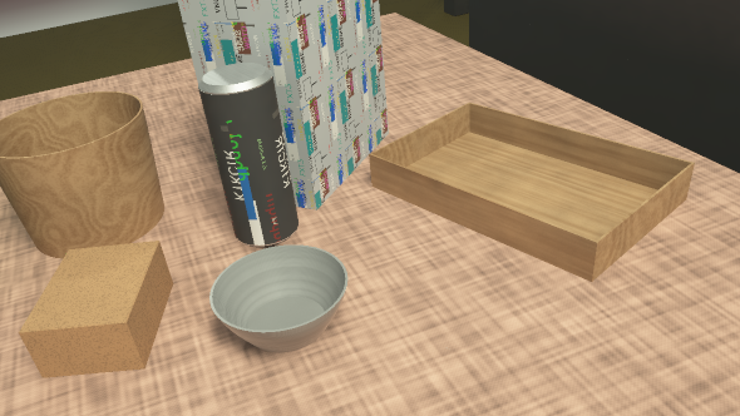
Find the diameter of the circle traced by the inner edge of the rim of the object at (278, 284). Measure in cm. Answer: 8.5 centimetres
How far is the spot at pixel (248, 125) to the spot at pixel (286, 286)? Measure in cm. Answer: 11.5 centimetres
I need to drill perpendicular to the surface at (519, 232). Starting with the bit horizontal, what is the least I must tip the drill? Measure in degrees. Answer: 0°
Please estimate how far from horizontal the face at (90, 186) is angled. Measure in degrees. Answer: 86°
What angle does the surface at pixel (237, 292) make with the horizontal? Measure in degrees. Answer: 62°
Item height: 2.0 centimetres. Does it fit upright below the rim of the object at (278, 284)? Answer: yes
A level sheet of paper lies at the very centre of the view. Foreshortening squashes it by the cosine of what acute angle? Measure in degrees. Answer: 59°
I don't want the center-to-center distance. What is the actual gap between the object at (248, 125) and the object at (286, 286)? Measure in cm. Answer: 4.8 centimetres
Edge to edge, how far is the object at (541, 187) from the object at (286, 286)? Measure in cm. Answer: 11.9 centimetres
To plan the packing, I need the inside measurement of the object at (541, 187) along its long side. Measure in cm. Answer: 20.8 centimetres
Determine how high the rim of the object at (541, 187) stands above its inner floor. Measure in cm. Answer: 3.0 centimetres
